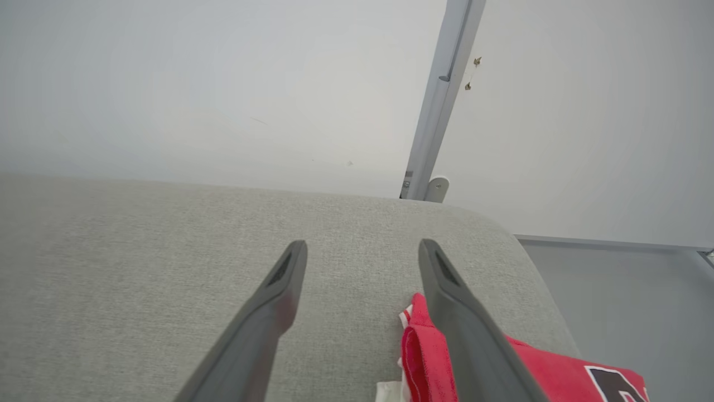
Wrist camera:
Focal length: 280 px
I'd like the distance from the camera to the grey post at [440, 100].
42.1 cm
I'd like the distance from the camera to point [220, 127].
42.8 cm
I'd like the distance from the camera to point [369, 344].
21.7 cm
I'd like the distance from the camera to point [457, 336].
7.5 cm
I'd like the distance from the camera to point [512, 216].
63.3 cm
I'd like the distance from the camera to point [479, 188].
57.7 cm
